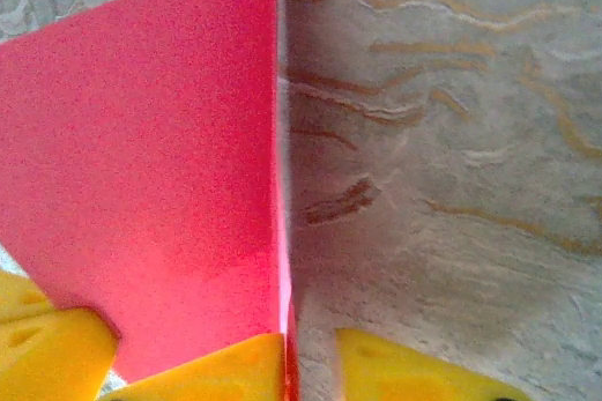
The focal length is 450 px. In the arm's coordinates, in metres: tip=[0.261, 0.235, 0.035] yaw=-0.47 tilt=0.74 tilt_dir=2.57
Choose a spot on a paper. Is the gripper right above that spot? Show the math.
Paper: at (108, 140)
Going straight down, the gripper lands at: (369, 304)
Gap right in the image ≈ -0.036 m
Gap up in the image ≈ 0.043 m
Image right, in the arm's axes = (cos(yaw), sin(yaw)) = (cos(-0.47), sin(-0.47)) = (0.892, -0.453)
Image up, in the arm's axes = (-sin(yaw), cos(yaw)) = (0.453, 0.892)
Move = gap right × image right + gap up × image up = -0.036 × (0.892, -0.453) + 0.043 × (0.453, 0.892) = (-0.013, 0.055) m
New position = tip + move = (0.261, 0.235) + (-0.013, 0.055) = (0.248, 0.290) m
Distance to move = √((-0.013)² + 0.055²) = 0.057 m
Lined up (within 0.02 m)? 0.057 ≥ 0.02, so no
